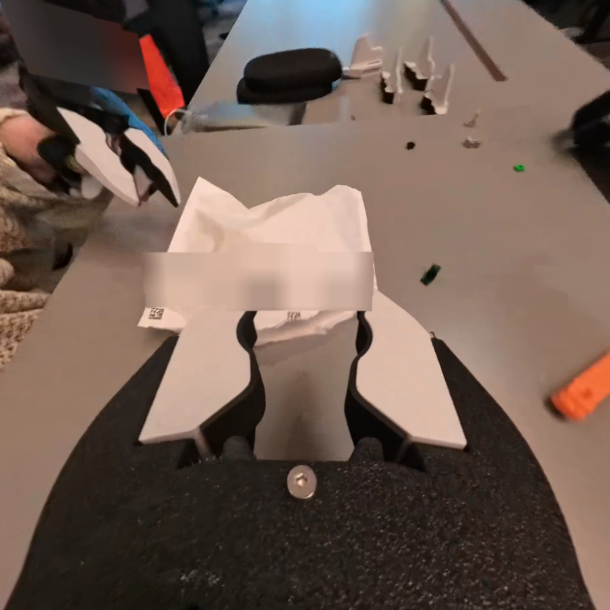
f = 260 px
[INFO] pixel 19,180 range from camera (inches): 9.8
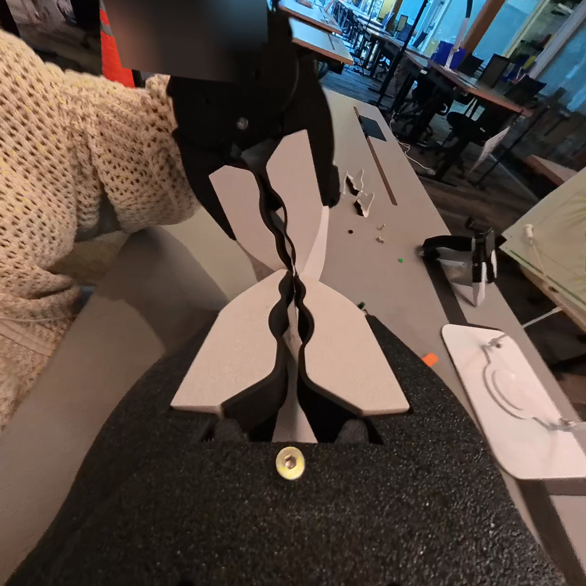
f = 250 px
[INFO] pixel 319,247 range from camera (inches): 5.7
